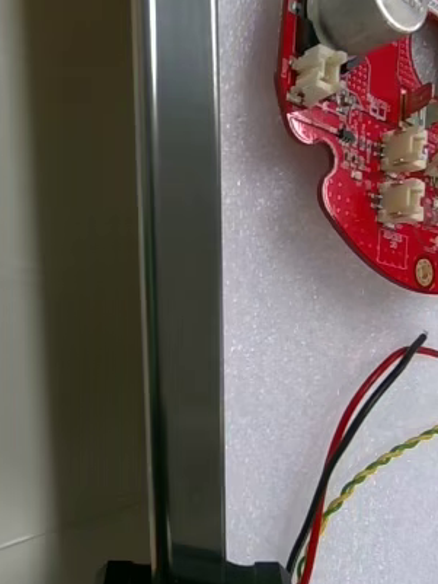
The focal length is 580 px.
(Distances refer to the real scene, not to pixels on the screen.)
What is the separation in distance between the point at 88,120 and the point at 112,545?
0.089 meters

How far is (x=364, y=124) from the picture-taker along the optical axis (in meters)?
0.136

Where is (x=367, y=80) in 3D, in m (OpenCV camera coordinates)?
(0.034, -0.049, 0.135)

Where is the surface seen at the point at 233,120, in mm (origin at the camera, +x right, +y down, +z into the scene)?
(3, -38, 128)

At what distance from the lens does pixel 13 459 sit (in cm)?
10.8

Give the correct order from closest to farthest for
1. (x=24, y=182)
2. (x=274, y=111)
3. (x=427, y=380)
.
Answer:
(x=24, y=182) < (x=274, y=111) < (x=427, y=380)

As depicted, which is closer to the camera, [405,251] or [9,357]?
[9,357]

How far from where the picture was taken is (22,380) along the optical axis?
10.7 cm

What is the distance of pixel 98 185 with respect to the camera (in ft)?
0.365

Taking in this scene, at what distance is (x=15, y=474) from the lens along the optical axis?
10.8cm

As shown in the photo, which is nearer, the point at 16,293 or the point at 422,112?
the point at 16,293

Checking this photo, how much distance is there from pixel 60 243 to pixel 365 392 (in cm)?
9.8

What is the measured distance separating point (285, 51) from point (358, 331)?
0.075 meters

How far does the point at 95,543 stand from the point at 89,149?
0.269 feet

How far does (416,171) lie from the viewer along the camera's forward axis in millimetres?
146

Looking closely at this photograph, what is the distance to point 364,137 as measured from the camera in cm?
13.6

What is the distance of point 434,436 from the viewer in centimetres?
18.4

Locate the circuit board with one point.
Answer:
[403,111]
